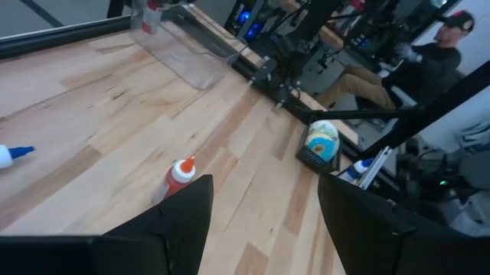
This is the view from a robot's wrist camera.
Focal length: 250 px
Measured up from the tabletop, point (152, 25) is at 56 mm.
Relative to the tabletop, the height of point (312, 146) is 50 mm.
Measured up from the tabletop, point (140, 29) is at 33 mm.
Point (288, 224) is 0 mm above the tabletop.
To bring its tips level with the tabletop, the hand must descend 288 mm.
